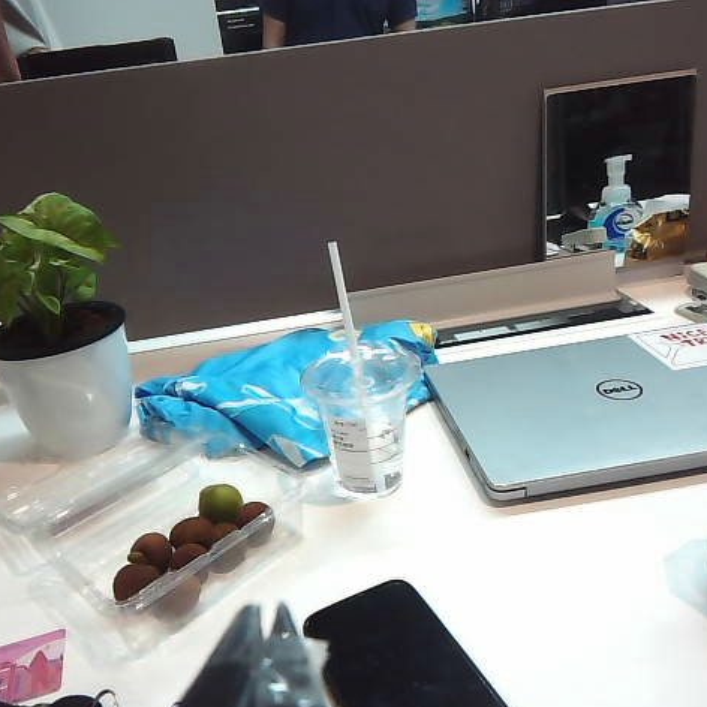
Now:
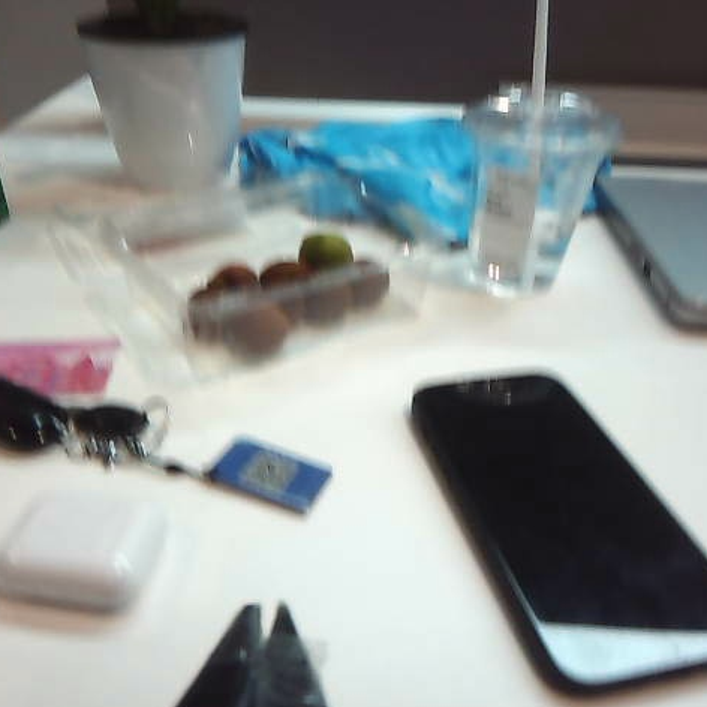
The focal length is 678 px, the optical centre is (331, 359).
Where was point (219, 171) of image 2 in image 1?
[121, 428]
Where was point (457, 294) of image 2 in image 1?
[329, 508]
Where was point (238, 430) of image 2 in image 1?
[175, 696]
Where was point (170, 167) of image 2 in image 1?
[78, 438]
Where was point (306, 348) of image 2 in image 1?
[217, 594]
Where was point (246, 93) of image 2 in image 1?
[132, 334]
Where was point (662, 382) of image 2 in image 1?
[486, 558]
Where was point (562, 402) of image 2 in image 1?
[413, 601]
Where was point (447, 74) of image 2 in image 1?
[296, 289]
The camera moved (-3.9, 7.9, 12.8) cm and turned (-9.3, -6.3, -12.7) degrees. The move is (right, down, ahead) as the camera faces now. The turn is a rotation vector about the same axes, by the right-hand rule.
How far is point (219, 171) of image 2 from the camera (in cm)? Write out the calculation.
Match in image 1: (121, 428)
Lens distortion: small
With the camera's turn undone = (121, 428) rotated by (9.3, 6.3, 12.7) degrees = (202, 280)
Parallax in y = 280 − 171 = 109 px
Pixels from centre = 280 − 359 = -79 px
Depth = (focal length × move down − pixels from centre × move ahead) / parallax = (678 × 7.9 − (-79) × 12.8) / 109 = (5356.2 − (-1011.2)) / 109 = 6367.4 / 109 = 58.4 cm
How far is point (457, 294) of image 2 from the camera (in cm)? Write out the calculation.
Match in image 1: (329, 508)
Lens distortion: small
With the camera's turn undone = (329, 508) rotated by (9.3, 6.3, 12.7) degrees = (382, 401)
Parallax in y = 401 − 294 = 107 px
Pixels from centre = 401 − 359 = 42 px
Depth = (focal length × move down − pixels from centre × move ahead) / parallax = (678 × 7.9 − 42 × 12.8) / 107 = (5356.2 − 537.6) / 107 = 4818.6 / 107 = 45.0 cm
